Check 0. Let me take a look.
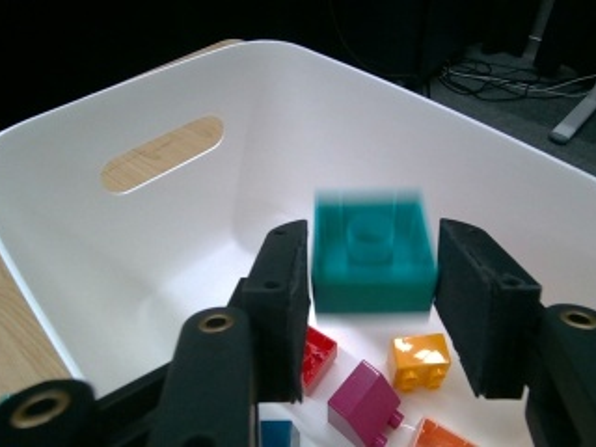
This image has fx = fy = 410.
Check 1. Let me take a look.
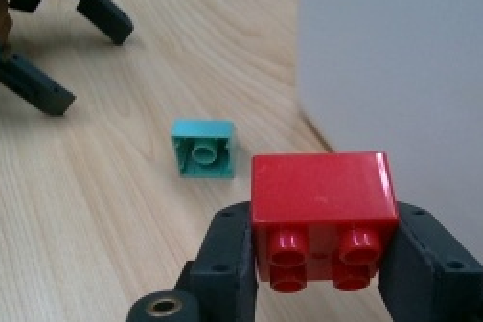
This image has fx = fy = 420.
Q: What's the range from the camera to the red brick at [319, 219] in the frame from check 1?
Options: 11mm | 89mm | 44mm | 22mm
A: 89mm
